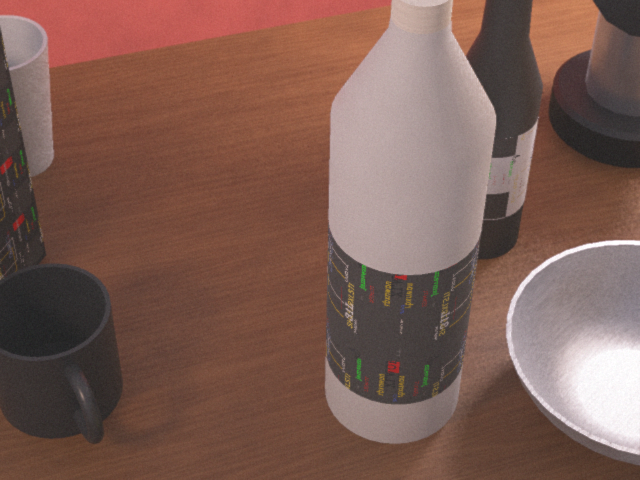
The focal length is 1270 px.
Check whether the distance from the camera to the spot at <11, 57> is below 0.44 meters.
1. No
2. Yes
1
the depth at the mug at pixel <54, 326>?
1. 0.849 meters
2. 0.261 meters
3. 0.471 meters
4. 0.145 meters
1
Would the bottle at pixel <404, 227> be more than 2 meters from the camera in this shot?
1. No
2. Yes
1
